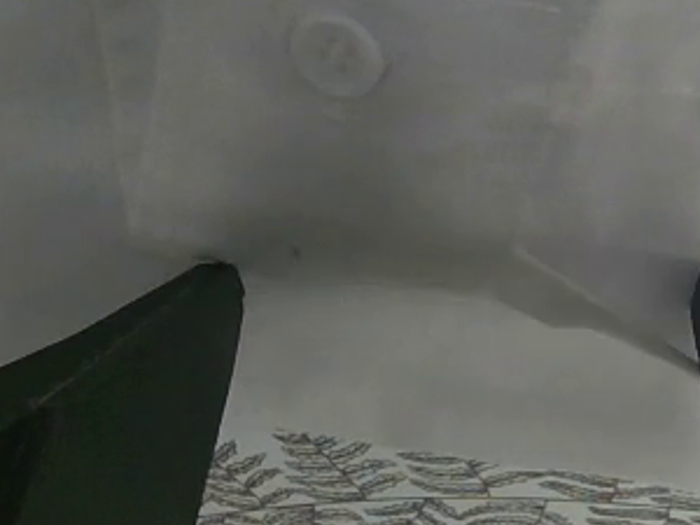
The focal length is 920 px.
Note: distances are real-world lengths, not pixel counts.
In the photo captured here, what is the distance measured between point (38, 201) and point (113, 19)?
0.117 feet

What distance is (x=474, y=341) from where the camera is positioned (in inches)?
6.31

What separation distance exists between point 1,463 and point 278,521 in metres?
0.12

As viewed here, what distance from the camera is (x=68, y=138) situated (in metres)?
0.14

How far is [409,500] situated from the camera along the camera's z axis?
0.19m

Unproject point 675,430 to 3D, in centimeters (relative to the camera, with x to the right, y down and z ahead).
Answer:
(6.1, 3.2, 16.8)

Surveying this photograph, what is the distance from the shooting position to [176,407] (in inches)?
4.96

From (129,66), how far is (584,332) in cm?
8.5

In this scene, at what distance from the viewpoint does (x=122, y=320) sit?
120 millimetres

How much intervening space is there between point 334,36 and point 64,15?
0.04 meters

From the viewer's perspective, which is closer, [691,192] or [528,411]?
[691,192]

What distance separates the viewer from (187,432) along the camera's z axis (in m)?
0.13

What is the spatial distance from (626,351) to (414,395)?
40 millimetres

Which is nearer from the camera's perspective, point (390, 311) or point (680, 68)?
point (680, 68)

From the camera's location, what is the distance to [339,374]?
0.17 m

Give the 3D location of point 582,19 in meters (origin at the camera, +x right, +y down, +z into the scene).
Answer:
(0.032, -0.033, 0.120)

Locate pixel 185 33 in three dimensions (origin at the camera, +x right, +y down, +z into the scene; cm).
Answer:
(-2.3, -3.2, 13.0)

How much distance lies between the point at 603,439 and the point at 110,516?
0.10 meters

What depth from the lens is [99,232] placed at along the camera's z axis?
153mm

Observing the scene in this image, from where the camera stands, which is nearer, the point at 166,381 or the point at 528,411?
the point at 166,381

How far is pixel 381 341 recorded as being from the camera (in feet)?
0.53
